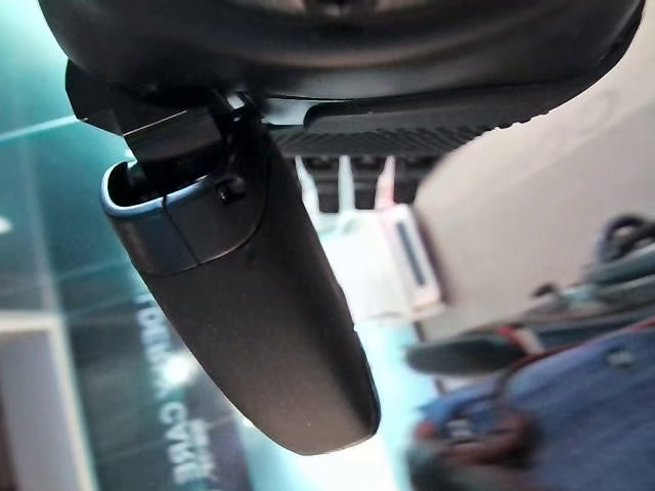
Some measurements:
If I'm looking through this camera, how far away is the spot at 172,109?

Around 5.2 cm.

What depth would a depth sensor at the camera report for the spot at 237,284?

Around 6.2 cm.

Where along the depth axis is the spot at 245,396, counting from the camera?

Around 7.6 cm.

From where this photo was taken, how far away is the spot at 313,361?

Around 7.2 cm.

How much distance separates the camera from the spot at 326,349?

Around 7.1 cm.

how far is it the spot at 172,109 to the spot at 245,396

Around 6.4 cm.

